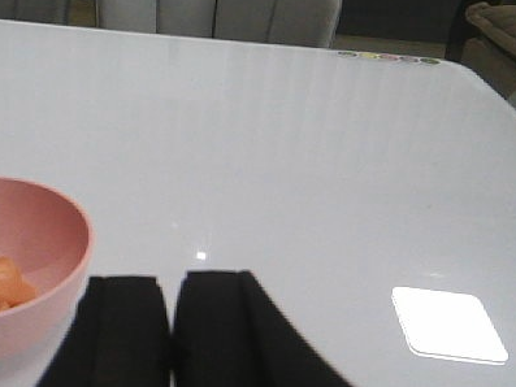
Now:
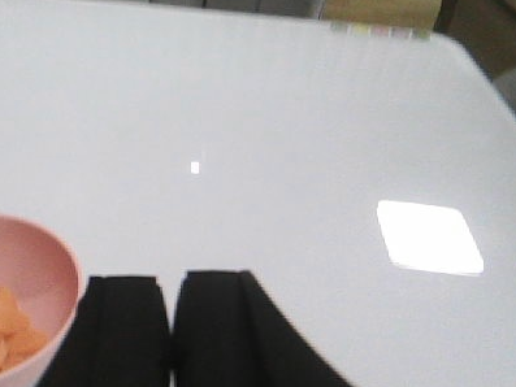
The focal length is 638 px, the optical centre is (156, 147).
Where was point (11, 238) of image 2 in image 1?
[17, 203]
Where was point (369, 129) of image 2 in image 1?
[387, 135]
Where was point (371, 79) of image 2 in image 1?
[384, 94]
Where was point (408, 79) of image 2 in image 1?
[423, 95]
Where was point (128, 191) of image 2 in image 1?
[139, 182]
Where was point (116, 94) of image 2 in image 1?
[126, 101]
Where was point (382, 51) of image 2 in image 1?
[394, 72]
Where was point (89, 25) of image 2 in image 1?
[97, 46]
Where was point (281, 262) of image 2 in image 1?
[304, 248]
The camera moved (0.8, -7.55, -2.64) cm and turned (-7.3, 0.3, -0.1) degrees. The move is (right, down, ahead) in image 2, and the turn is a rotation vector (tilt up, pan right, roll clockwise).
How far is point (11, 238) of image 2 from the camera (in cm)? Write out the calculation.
Same point in image 1: (17, 203)
Lens distortion: small
With the camera's turn undone = (17, 203) rotated by (7.3, -0.3, 0.1) degrees = (14, 121)
Disparity in y = 121 - 238 = -117 px
Pixels from centre = 121 - 147 = -26 px
Depth = (focal length * move down - pixels from centre * move ahead) / disparity = (638 * (-7.55) - (-26) * (-2.64)) / (-117) = (-4816.9 - 68.64) / (-117) = -4885.54 / (-117) = 41.8 cm
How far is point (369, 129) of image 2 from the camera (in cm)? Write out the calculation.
Same point in image 1: (387, 135)
Lens distortion: small
With the camera's turn undone = (387, 135) rotated by (7.3, -0.3, 0.1) degrees = (386, 54)
Disparity in y = 54 - 129 = -75 px
Pixels from centre = 54 - 147 = -93 px
Depth = (focal length * move down - pixels from centre * move ahead) / disparity = (638 * (-7.55) - (-93) * (-2.64)) / (-75) = (-4816.9 - 245.52) / (-75) = -5062.42 / (-75) = 67.5 cm
